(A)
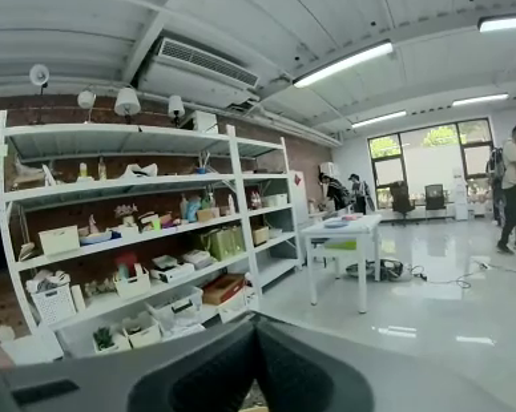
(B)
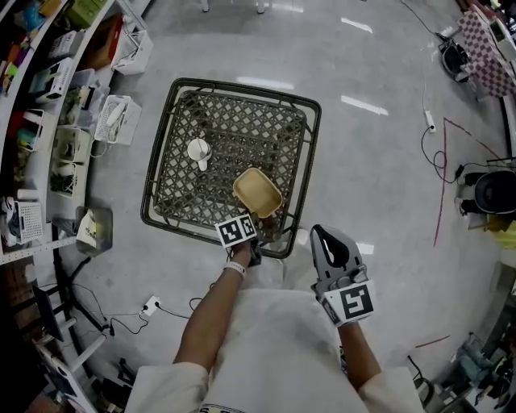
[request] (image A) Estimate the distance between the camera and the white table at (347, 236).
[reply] About 5.3 ft.
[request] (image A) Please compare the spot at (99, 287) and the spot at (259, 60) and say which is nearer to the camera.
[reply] The spot at (99, 287), I think.
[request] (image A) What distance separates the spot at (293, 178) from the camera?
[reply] I'd say 10.2 ft.
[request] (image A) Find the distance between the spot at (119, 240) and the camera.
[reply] I'd say 4.1 ft.
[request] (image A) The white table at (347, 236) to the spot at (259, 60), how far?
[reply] I'd say 7.9 ft.
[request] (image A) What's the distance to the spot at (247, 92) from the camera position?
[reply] 8.6 ft from the camera.
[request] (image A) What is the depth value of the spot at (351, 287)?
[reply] Its depth is about 6.9 ft.
